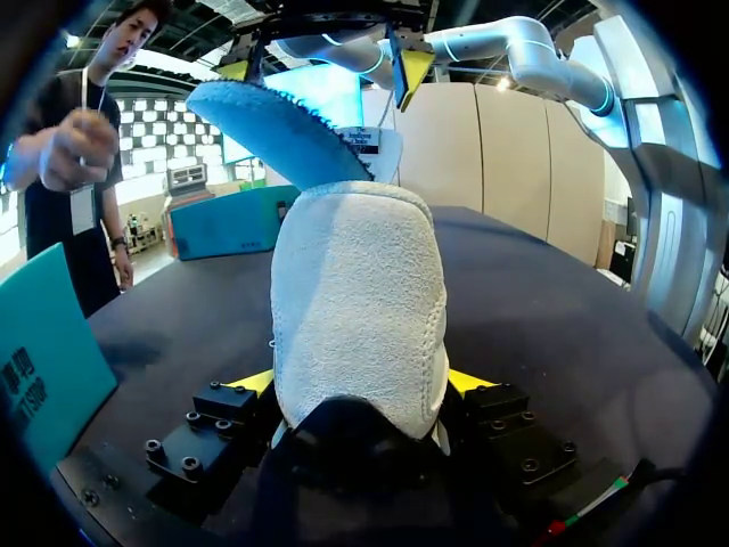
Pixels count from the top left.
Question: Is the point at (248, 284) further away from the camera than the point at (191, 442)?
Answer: Yes

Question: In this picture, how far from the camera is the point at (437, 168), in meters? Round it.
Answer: The depth is 2.0 m.

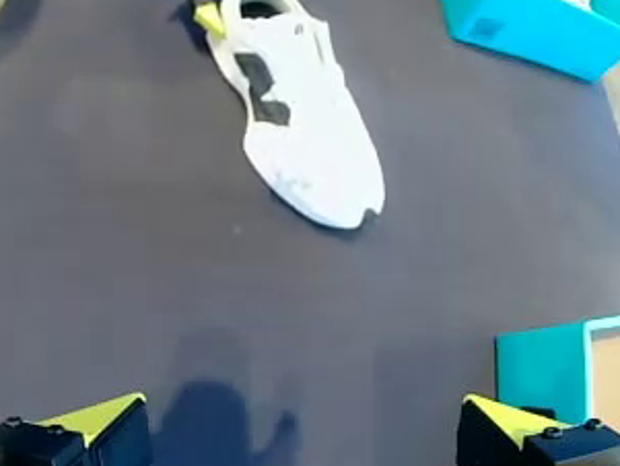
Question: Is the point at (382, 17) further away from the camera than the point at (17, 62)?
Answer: Yes

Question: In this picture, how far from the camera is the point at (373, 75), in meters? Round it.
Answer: The depth is 0.5 m.

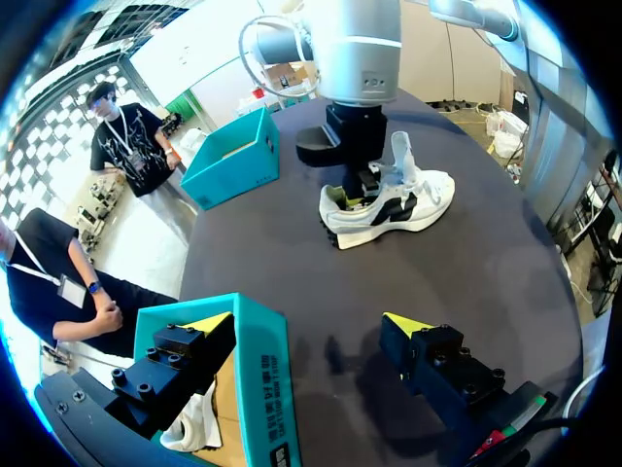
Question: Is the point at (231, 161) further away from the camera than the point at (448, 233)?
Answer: Yes

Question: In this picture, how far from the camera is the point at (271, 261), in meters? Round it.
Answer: The depth is 0.4 m.

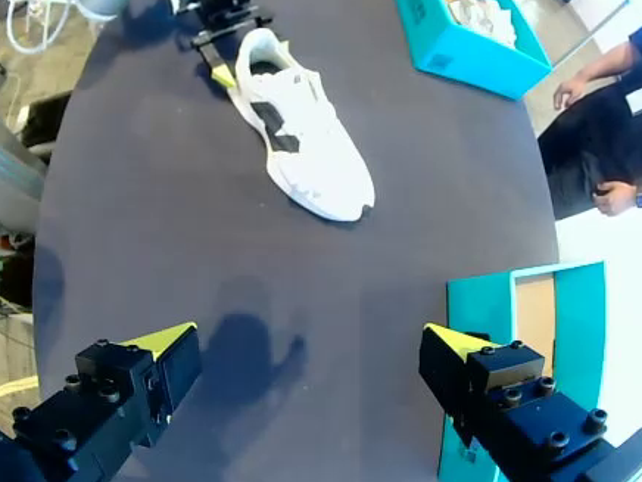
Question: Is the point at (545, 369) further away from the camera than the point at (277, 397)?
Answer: Yes

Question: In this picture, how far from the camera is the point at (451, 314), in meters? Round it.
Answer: The depth is 0.4 m.

